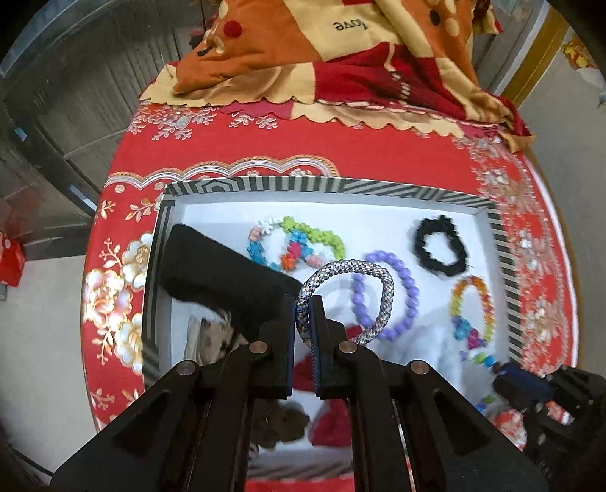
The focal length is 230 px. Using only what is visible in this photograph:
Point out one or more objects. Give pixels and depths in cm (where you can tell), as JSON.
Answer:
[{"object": "red tablecloth", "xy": [379, 148], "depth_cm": 24.6}, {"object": "rainbow bracelet", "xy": [474, 310]}, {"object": "black scrunchie", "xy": [439, 246], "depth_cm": 20.4}, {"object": "silver woven bracelet", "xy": [383, 280]}, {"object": "striped tray", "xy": [341, 187], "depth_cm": 18.6}, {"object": "purple bead bracelet", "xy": [411, 291]}]

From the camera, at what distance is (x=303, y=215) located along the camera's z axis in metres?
0.203

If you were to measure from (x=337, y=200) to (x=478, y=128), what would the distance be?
356 mm

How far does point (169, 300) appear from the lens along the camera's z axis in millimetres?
167

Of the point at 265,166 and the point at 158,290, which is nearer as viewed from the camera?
the point at 158,290

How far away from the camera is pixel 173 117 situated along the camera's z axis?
245 mm

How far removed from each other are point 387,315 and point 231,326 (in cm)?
10.1

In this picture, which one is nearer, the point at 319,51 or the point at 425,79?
the point at 319,51

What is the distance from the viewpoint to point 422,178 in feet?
0.778

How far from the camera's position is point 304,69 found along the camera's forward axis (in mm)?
242

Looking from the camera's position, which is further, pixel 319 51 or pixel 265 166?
pixel 319 51

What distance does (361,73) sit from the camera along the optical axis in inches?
9.86

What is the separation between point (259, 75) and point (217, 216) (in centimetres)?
20.9

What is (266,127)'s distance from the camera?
0.799 feet

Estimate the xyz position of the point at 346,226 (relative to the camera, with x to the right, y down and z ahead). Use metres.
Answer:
(0.041, -0.019, 0.202)

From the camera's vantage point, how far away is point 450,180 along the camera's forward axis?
0.794 feet

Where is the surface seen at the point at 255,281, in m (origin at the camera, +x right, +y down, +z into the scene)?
(-0.029, 0.022, 0.150)

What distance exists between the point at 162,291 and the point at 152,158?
167 mm
